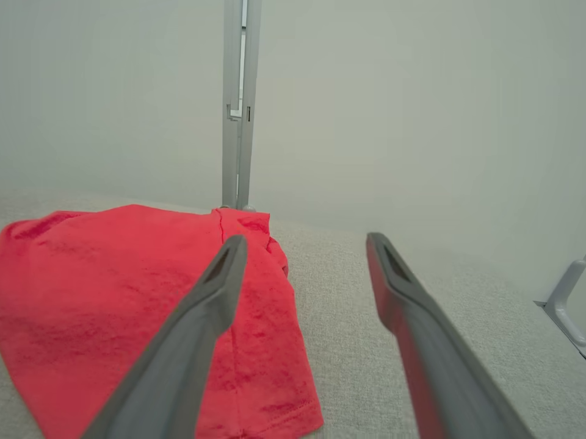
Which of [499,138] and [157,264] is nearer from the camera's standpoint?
[157,264]

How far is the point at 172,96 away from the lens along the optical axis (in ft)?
2.343

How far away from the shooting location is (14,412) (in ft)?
0.626

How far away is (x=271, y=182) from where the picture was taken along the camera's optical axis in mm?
800

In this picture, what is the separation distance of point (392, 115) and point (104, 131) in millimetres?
718

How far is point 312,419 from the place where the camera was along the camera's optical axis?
208 millimetres

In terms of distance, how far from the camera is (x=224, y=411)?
0.664 feet

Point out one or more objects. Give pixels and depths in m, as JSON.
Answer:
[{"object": "garment", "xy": [143, 292], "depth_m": 0.230}]

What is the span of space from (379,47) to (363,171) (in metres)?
0.278

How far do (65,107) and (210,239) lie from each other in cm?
74.1

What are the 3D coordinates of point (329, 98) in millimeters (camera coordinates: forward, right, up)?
(700, 86, 283)

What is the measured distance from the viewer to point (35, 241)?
0.836 ft

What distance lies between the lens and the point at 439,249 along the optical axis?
1.612 feet

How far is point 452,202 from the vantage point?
2.554 feet

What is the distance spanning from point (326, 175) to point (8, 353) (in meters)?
0.675

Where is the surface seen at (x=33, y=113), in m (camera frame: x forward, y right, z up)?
(0.750, -0.665, 0.273)

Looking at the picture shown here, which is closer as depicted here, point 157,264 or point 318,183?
point 157,264

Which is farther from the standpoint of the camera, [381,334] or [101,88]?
[101,88]
